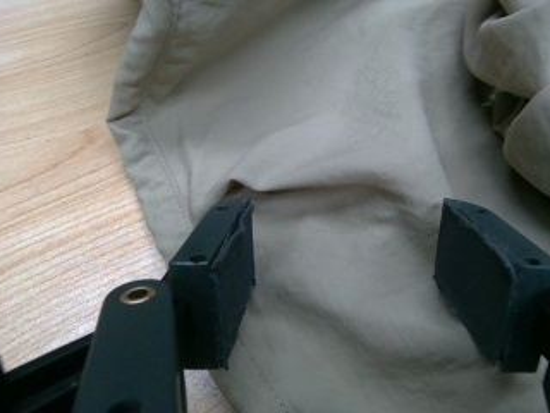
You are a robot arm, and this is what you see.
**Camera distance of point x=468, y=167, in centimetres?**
11.6 cm

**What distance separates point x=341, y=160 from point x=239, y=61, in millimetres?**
51 mm

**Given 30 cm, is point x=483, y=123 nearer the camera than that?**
Yes

